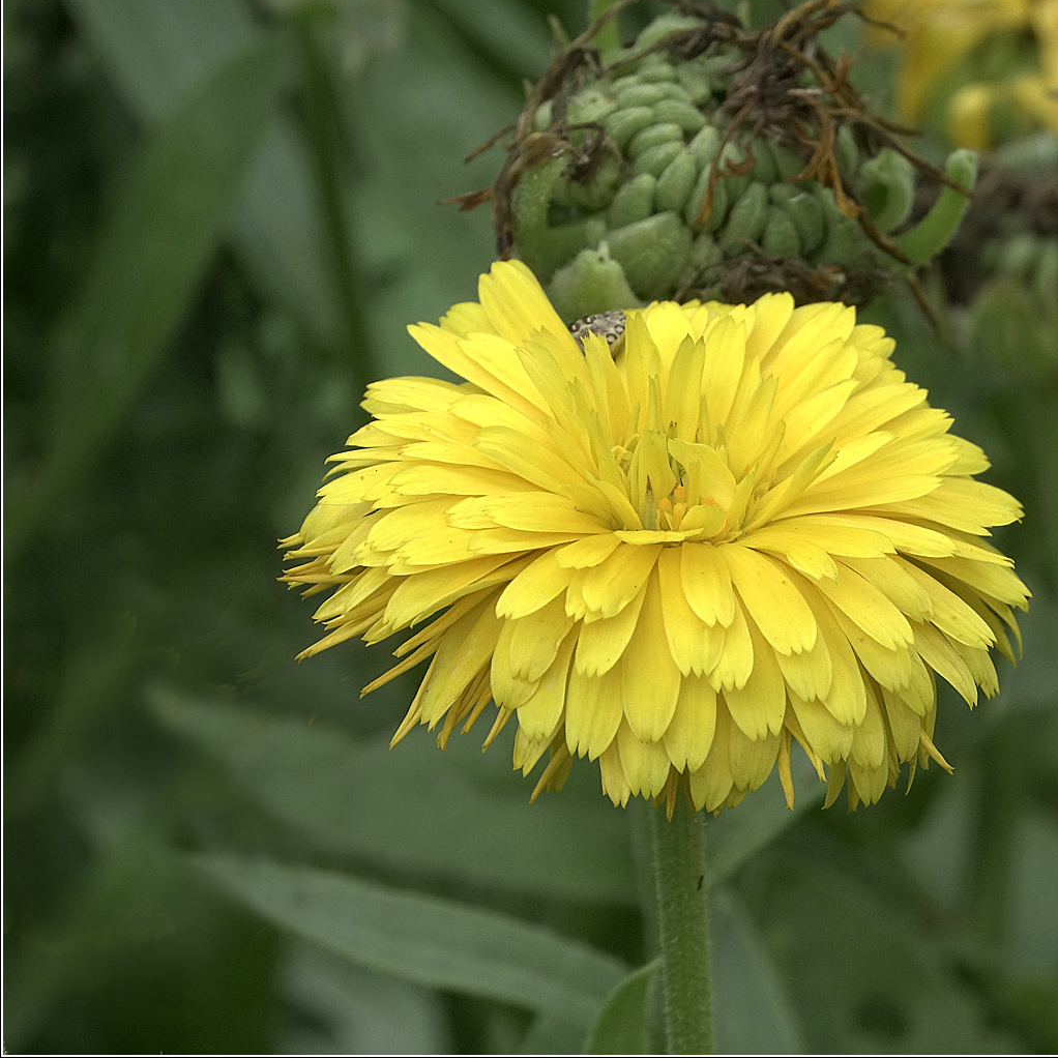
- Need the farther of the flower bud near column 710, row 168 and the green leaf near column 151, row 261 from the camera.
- the green leaf
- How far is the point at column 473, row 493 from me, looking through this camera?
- 14.8 centimeters
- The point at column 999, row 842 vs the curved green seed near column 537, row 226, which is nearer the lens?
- the curved green seed near column 537, row 226
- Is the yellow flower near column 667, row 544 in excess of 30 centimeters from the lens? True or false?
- false
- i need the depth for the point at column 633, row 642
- 14.5 centimeters
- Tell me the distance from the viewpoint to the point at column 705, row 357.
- 15.4 centimeters
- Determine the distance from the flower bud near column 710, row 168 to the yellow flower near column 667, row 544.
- 3.5 centimeters
